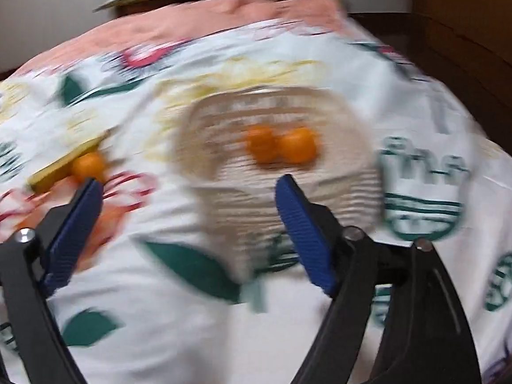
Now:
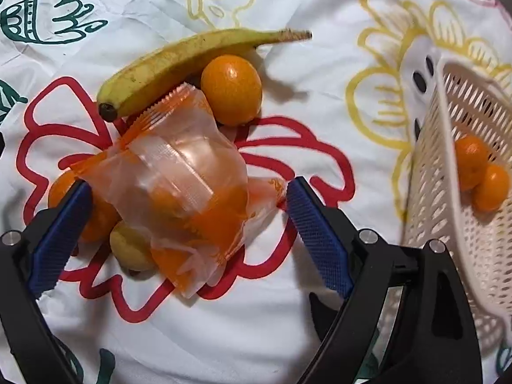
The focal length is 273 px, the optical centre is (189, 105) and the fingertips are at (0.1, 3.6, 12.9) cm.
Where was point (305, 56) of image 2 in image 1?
[126, 141]
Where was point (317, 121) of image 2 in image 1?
[134, 166]
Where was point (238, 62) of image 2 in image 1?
[87, 156]
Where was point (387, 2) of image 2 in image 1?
[179, 86]
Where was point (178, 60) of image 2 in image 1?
[60, 165]
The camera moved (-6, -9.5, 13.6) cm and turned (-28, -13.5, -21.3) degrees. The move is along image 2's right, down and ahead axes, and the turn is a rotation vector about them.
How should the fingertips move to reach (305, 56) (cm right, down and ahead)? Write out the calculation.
In image 1: (126, 141)
Lens distortion: too large to triangulate
Depth by eye ≈ 17.4 cm
Right of the camera ≈ 8.0 cm
Down from the camera ≈ -3.4 cm
From the fingertips = (right, down, depth) − fingertips = (8.0, -3.4, 17.4) − (0.1, 3.6, 12.9) = (7.9, -7.0, 4.5) cm
Between the fingers? no
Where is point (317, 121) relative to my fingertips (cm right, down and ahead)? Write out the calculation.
In image 1: (134, 166)
Lens distortion: too large to triangulate
Depth by eye ≈ 14.5 cm
Right of the camera ≈ 7.4 cm
Down from the camera ≈ 0.9 cm
From the fingertips = (right, down, depth) − fingertips = (7.4, 0.9, 14.5) − (0.1, 3.6, 12.9) = (7.3, -2.7, 1.6) cm
Between the fingers? no
